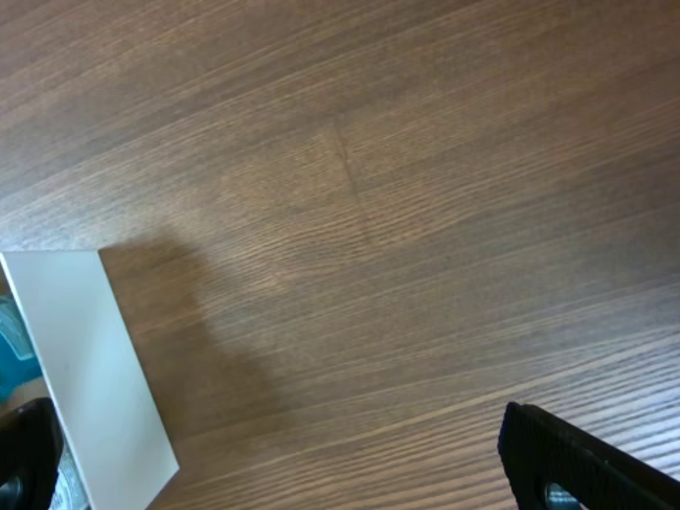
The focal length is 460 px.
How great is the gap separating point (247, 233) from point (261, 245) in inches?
0.57

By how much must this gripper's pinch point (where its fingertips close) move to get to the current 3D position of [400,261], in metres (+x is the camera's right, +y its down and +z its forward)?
(0.052, -0.030, 0.243)

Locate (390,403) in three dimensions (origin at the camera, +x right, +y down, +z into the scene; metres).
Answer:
(0.035, 0.107, 0.339)

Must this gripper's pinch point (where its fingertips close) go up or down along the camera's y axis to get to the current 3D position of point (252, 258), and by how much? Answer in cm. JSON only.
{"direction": "up", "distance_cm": 3.2}

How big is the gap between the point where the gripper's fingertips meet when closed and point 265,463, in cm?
28.3

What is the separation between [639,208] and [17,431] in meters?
0.367

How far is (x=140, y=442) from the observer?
1.030 ft

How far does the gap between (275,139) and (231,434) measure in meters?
0.226

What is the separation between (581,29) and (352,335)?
0.866ft

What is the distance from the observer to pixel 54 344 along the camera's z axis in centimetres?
26.1

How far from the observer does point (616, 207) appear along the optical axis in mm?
330

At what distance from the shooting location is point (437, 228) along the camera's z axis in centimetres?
33.6

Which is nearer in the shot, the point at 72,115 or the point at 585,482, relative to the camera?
the point at 585,482

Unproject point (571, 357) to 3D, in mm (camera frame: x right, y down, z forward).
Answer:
(158, 71, 333)

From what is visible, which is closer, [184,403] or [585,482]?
[585,482]

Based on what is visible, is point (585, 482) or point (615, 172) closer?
point (585, 482)

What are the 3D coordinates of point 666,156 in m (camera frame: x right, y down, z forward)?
(0.216, -0.066, 0.328)

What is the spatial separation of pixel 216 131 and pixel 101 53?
0.116 meters

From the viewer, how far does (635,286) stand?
0.331 meters

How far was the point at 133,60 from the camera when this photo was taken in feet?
1.127

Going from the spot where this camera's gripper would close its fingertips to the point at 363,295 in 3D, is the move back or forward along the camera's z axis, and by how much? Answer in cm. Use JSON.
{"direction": "forward", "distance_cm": 24.4}

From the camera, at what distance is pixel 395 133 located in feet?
1.102

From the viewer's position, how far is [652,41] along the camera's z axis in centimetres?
32.8

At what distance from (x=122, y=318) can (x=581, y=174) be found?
1.155ft

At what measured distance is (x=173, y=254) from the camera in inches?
13.57
